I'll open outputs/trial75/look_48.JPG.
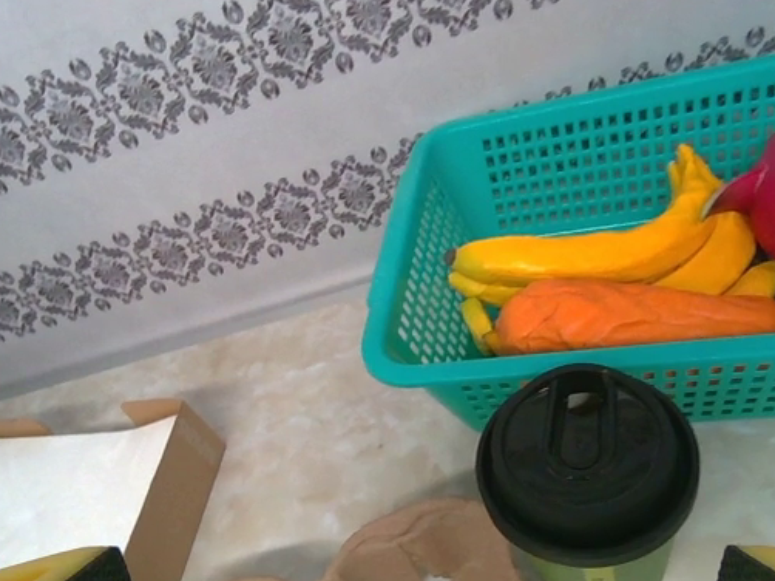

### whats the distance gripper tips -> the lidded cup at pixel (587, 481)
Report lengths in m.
0.149 metres

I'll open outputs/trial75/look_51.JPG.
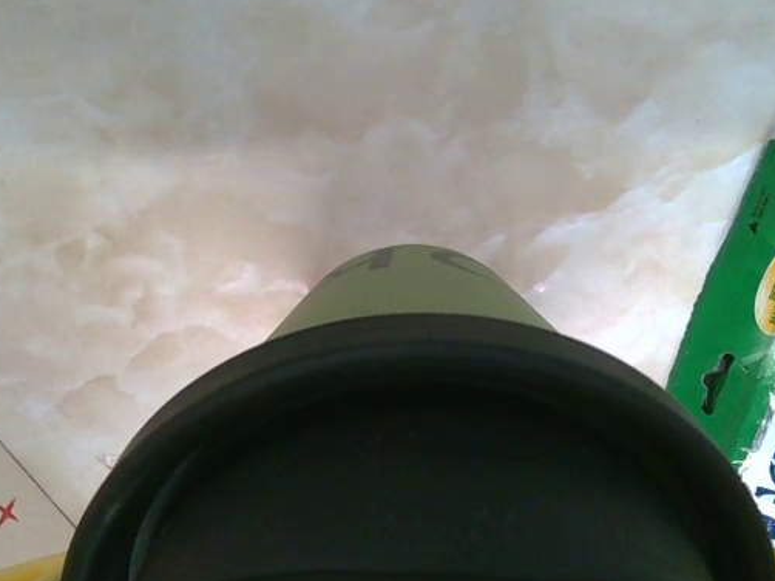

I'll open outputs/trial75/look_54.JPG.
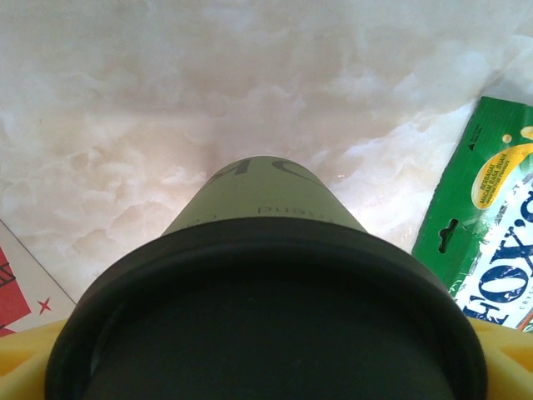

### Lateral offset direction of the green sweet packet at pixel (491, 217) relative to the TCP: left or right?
Right

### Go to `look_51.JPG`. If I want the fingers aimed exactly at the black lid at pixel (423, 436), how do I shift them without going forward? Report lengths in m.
Left: 0.000 metres; up: 0.036 metres

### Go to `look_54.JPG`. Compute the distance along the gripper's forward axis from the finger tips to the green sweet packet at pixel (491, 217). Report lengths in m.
0.059 metres

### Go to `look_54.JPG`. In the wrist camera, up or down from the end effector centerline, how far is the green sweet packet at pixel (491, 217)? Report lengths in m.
Up: 0.003 metres

